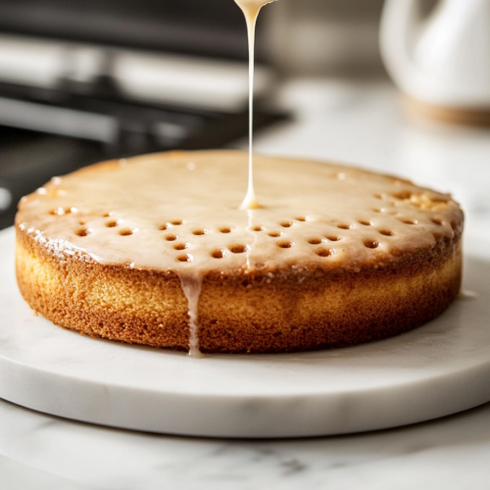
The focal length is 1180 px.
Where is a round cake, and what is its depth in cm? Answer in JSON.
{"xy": [235, 257], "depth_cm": 58.1}
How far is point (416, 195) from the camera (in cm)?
68.2
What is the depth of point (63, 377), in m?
0.550
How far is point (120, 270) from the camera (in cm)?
58.1
